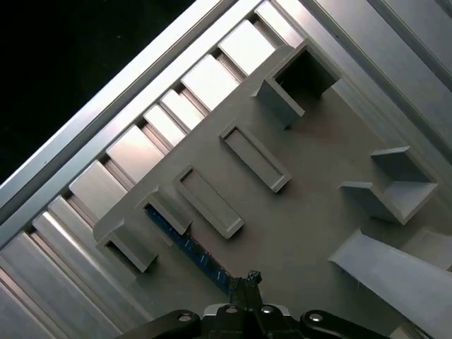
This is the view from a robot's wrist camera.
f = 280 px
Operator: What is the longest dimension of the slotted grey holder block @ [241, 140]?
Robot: 5.7 cm.
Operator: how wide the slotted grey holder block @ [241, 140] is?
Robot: 1.8 cm.
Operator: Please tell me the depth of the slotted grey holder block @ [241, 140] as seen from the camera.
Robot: 20.0 cm.
